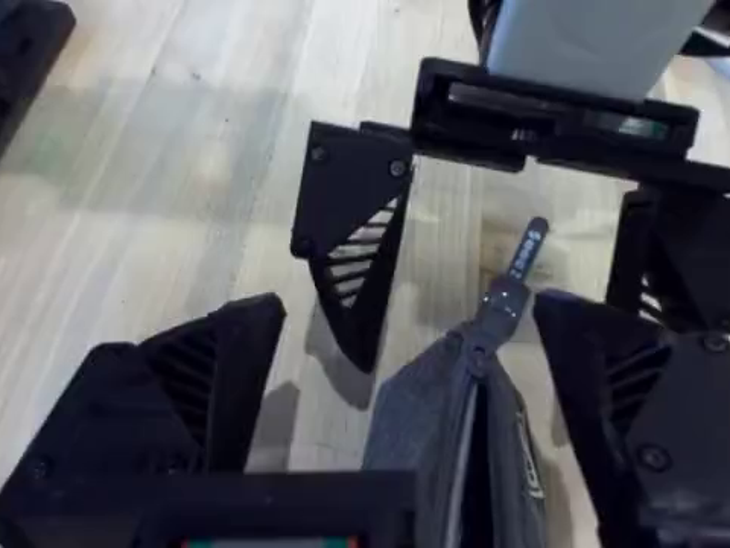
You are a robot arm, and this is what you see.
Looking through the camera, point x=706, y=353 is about 134 mm away.
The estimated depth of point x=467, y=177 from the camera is 360 mm.
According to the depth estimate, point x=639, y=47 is 158 mm from the camera.
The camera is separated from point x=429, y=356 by 249 mm.
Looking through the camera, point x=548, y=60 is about 169 mm away.
